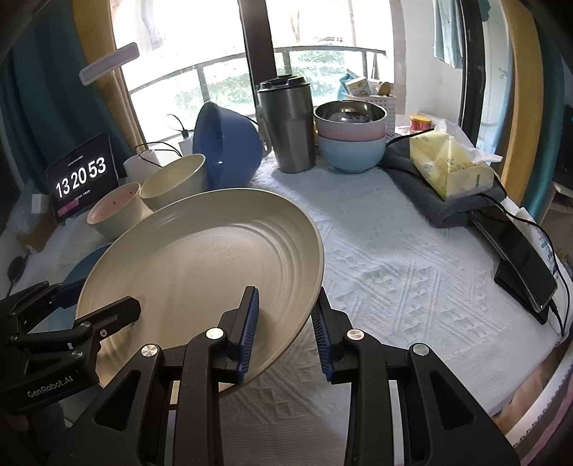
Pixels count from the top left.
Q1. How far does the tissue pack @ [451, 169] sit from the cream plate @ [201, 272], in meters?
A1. My estimate is 0.296 meters.

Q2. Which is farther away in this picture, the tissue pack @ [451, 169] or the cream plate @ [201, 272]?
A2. The tissue pack, by depth.

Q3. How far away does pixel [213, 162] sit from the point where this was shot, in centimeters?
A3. Close to 37.7 centimeters.

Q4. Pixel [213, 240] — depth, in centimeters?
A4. 18.4 centimeters.

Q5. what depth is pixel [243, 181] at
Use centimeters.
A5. I'd say 31.4 centimeters.

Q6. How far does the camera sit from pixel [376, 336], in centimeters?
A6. It's about 15.5 centimeters away.

